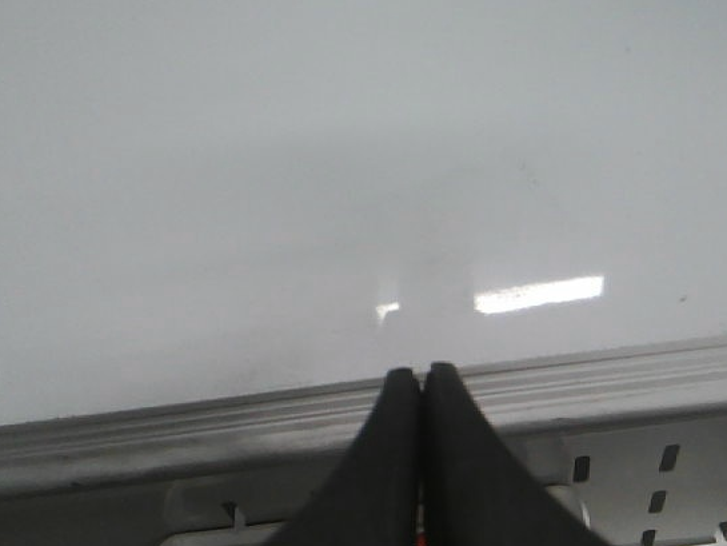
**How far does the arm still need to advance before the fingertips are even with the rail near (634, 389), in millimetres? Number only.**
55

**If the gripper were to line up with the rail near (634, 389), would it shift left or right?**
right

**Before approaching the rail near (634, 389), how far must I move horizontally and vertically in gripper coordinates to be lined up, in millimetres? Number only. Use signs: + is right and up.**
58, -31

